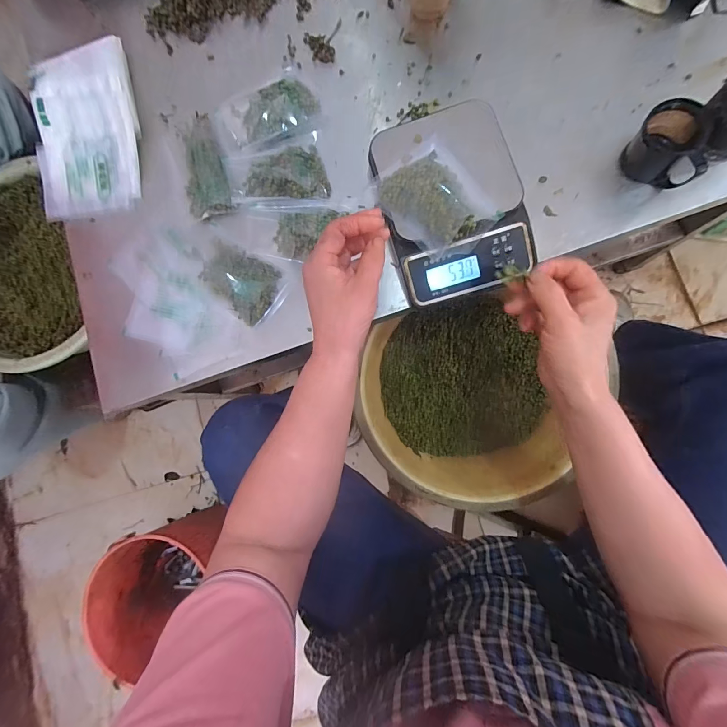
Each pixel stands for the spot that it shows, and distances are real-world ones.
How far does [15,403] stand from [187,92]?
58.9 centimetres

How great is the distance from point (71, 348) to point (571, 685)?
2.533 feet

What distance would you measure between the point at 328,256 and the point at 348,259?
0.05m

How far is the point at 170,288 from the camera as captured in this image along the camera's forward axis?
1.631ft

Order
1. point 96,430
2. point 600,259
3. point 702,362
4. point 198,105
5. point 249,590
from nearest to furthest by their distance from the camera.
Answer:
point 249,590 < point 702,362 < point 198,105 < point 600,259 < point 96,430

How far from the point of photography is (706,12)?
44.4 centimetres

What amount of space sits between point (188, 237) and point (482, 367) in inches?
19.78

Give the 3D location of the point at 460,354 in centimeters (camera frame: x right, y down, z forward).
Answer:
(16.7, -1.6, 61.7)

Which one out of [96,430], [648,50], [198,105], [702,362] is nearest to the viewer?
[702,362]

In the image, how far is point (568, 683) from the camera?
0.755ft

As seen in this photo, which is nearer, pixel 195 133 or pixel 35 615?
pixel 195 133

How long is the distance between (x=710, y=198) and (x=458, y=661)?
0.54m

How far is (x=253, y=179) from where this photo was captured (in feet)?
1.60

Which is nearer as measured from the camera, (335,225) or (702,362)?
(335,225)

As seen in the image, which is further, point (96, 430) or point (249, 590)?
point (96, 430)

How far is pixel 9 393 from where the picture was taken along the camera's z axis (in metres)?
0.63

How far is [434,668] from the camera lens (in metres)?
0.23

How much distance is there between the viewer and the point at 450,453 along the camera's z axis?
64.8 centimetres

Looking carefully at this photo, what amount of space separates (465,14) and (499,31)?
0.06 m

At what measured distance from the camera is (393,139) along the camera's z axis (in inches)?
16.79

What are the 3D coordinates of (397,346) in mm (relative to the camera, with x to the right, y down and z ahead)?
(59, -30, 621)

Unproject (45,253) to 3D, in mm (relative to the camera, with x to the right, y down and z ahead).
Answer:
(-574, -199, 651)

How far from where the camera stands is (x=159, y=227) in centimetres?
51.1
